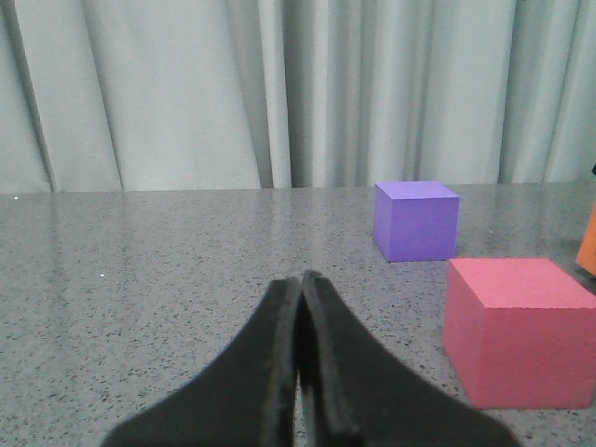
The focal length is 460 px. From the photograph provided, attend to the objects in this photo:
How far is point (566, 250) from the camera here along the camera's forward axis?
0.44 m

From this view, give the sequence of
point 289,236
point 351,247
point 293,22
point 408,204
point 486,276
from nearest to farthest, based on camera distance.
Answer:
point 486,276 → point 408,204 → point 351,247 → point 289,236 → point 293,22

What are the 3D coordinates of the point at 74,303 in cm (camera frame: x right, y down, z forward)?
(-17.1, 7.6, 34.9)

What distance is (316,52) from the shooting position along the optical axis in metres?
0.62

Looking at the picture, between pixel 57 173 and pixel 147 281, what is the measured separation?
1.170ft

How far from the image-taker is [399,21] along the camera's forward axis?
604mm

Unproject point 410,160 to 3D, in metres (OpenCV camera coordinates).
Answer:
(0.171, -0.065, 0.703)

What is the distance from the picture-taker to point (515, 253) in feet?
1.40

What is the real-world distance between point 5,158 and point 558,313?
0.69 meters

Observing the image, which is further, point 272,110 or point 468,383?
point 272,110

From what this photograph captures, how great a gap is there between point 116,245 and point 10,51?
0.34 meters

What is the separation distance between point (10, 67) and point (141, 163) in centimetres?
20.0

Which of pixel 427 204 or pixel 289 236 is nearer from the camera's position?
pixel 427 204

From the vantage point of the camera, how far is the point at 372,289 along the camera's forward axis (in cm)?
36.4

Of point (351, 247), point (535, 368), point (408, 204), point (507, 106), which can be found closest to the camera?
point (535, 368)

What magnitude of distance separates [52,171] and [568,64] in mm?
736

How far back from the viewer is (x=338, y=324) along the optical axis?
0.300 ft

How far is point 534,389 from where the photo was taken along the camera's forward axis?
0.764ft

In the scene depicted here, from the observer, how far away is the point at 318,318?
0.10 meters

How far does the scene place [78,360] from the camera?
0.920ft

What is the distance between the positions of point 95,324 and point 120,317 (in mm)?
17

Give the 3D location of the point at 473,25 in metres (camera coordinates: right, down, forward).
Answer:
(0.234, -0.238, 0.618)

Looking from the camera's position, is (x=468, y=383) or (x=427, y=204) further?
(x=427, y=204)
